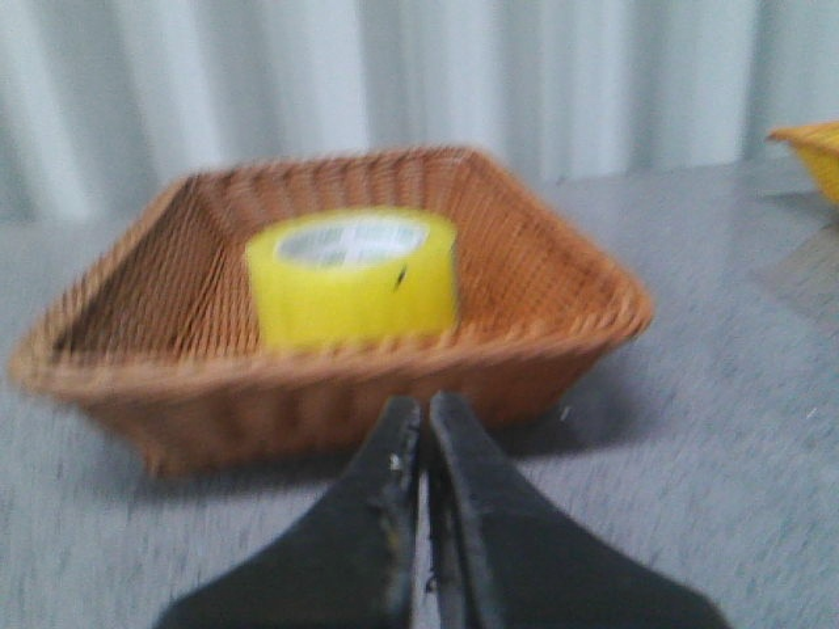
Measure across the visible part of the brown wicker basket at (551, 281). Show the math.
Physical span ≈ 25.6 cm
Edges: (13, 352), (610, 257)
Apparent span = √((610 - 13)² + (352 - 257)²) = 605 px
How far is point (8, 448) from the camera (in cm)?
29.8
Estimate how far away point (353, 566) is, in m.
0.060
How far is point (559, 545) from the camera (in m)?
0.065
